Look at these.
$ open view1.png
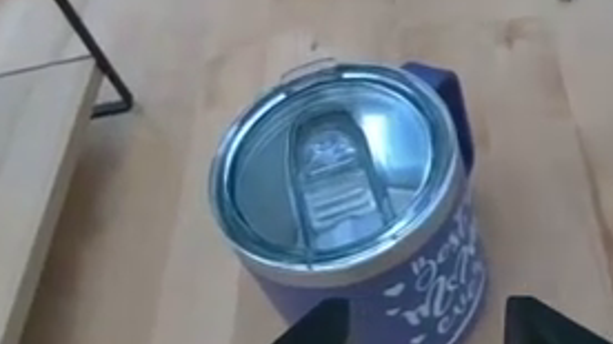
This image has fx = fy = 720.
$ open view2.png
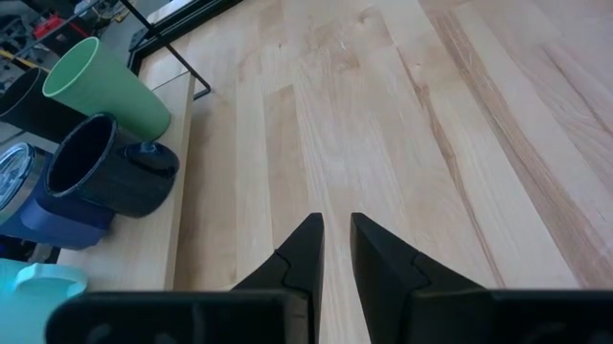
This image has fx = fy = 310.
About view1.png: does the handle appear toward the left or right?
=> right
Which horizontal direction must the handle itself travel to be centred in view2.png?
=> right
